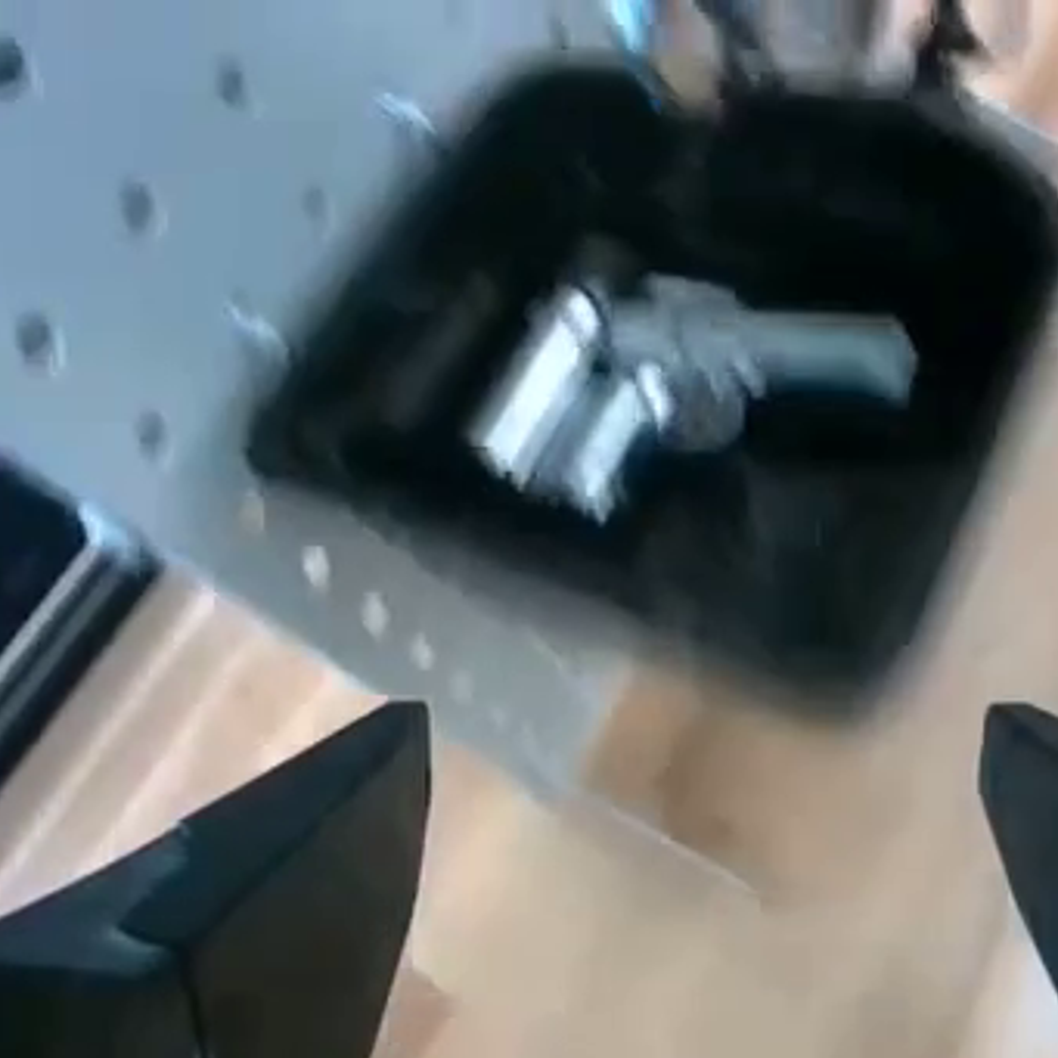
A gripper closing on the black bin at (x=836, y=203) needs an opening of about 115mm.
